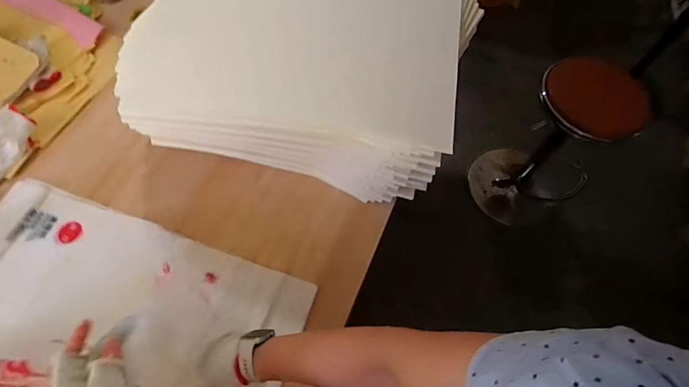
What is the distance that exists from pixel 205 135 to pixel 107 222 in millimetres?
230

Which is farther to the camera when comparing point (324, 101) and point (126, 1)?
point (126, 1)

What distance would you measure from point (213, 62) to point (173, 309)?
38.4 cm

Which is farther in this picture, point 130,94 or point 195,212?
point 195,212

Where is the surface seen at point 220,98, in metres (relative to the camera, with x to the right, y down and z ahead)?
(-0.204, -0.157, 0.649)

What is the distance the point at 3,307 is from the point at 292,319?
0.454m

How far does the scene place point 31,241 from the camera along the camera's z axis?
2.210ft

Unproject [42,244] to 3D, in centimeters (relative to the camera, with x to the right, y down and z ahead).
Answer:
(-51.5, 8.7, 67.1)

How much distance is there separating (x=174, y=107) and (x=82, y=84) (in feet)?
1.146

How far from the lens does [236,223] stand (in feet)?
2.386

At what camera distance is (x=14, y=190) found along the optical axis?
0.719m

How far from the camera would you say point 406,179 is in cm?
62.8

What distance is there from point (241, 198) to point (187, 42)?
280 millimetres

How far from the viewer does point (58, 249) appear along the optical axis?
668mm

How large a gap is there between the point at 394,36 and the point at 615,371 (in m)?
0.552

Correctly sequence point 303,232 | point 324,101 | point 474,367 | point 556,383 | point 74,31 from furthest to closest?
point 74,31 > point 303,232 > point 324,101 > point 474,367 > point 556,383

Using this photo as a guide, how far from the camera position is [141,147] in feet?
2.477

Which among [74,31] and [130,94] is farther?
[74,31]

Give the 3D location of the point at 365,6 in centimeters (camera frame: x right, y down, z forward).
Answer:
(3.6, -31.6, 66.7)

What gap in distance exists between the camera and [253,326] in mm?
617

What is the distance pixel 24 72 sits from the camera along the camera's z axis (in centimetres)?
81.1

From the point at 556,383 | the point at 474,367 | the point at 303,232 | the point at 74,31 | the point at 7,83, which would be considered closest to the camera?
the point at 556,383

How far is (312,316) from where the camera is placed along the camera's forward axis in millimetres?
632
